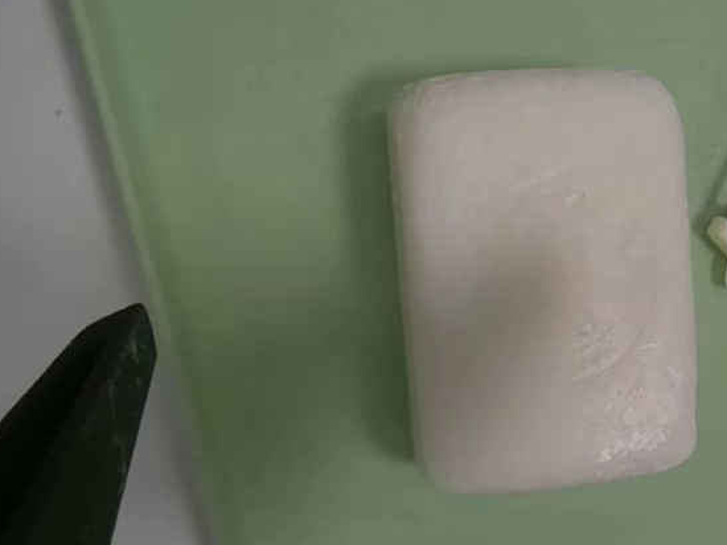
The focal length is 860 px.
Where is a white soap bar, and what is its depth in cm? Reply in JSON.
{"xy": [535, 152], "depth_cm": 17.5}
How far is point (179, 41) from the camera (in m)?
0.191
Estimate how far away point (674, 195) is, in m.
0.181
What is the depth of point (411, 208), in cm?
17.6
